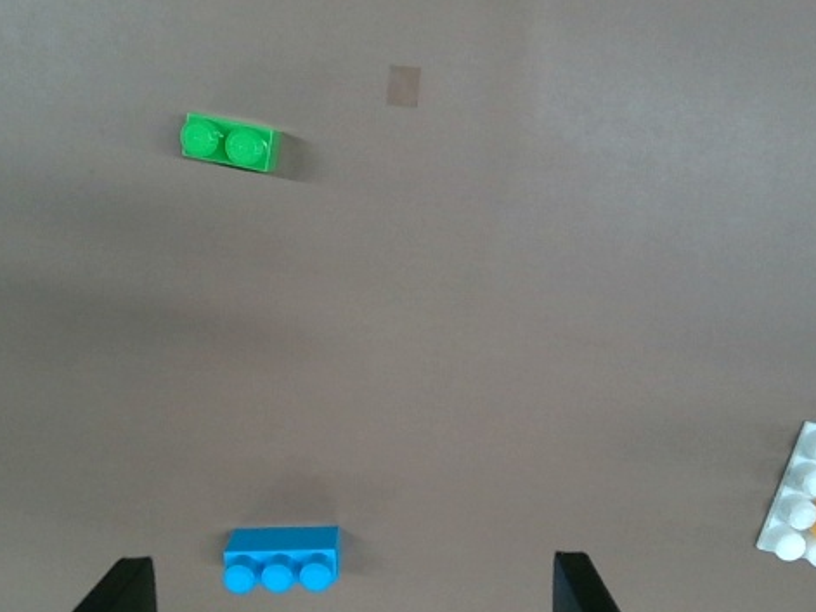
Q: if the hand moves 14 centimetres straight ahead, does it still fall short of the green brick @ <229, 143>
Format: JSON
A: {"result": true}
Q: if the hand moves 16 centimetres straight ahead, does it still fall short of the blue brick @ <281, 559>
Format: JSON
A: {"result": true}
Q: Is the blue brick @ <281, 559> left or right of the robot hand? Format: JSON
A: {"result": "left"}
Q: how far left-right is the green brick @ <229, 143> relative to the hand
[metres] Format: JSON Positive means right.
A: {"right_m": -0.113}
